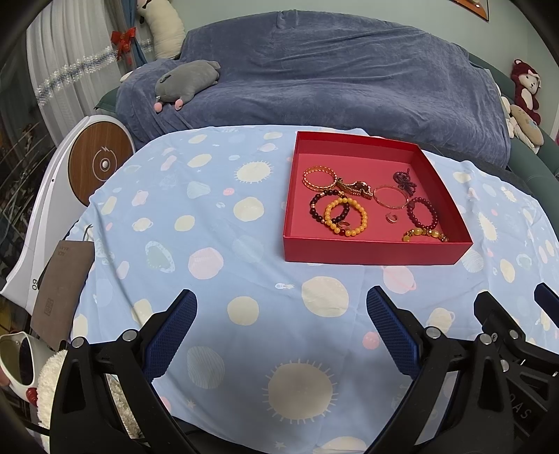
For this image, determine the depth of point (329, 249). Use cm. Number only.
22.1

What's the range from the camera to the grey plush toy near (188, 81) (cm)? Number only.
86.4

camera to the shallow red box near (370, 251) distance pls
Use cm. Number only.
21.7

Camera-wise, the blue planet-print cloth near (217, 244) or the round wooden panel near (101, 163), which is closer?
blue planet-print cloth

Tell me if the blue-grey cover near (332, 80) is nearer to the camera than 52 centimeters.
No.

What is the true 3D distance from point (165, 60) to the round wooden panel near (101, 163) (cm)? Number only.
90.5

